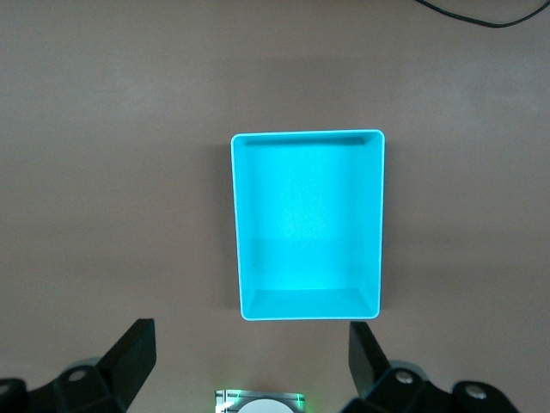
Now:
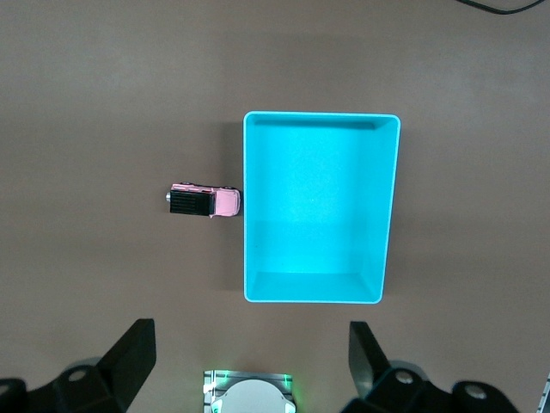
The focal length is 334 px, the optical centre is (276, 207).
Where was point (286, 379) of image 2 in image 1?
[299, 399]
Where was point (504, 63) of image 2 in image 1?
[502, 74]
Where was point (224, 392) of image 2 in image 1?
[236, 412]
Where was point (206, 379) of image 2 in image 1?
[218, 398]
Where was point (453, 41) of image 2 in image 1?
[449, 56]
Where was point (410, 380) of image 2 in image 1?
on the gripper
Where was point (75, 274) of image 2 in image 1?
[88, 296]
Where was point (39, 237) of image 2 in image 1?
[54, 260]
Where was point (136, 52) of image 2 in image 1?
[143, 82]
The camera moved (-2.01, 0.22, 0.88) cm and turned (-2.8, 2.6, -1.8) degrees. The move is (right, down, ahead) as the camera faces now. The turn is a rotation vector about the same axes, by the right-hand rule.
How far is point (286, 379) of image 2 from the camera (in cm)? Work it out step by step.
In image 1: (299, 399)
Lens distortion: small
Corrected for the turn = (299, 399) rotated by (2.8, -2.6, 1.8) degrees = (278, 378)
Shift in x = 278 − 286 = -8 px, too small to triangulate
Estimated depth ≈ 72.4 cm
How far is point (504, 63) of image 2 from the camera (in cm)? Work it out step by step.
In image 1: (502, 74)
Lens distortion: small
Corrected for the turn = (502, 74) rotated by (2.8, -2.6, 1.8) degrees = (489, 66)
Shift in x = 489 − 504 = -15 px
Pixels from centre = 489 − 276 = 213 px
Depth = (focal length × move right − pixels from centre × move ahead) ÷ shift = (334 × (-2.01) − 213 × 0.88) ÷ (-15) = (-671.34 − 187.44) ÷ (-15) = -858.78 ÷ (-15) = 57.3 cm
